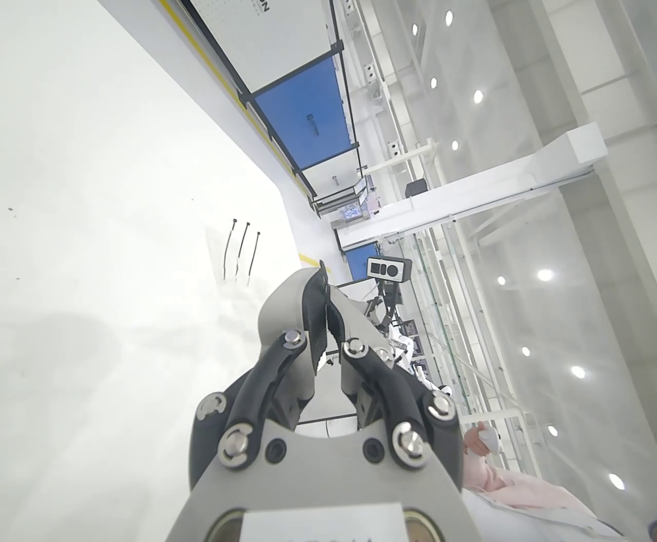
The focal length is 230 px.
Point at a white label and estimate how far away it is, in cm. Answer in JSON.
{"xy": [363, 522], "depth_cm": 5.0}
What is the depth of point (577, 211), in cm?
277.4
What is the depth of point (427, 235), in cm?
545.4
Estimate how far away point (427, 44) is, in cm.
417.6
